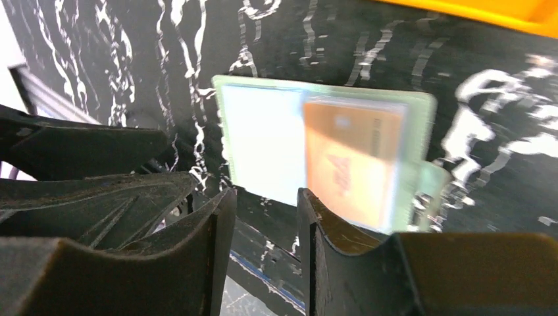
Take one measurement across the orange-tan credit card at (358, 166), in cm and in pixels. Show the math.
Real span: about 5.9 cm
Edges: (307, 159), (393, 171)
Span in the image = sqrt((393 - 307)^2 + (171 - 159)^2) = 87 px
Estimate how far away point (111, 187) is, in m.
0.141
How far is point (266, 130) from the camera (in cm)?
22.0
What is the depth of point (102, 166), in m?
0.189
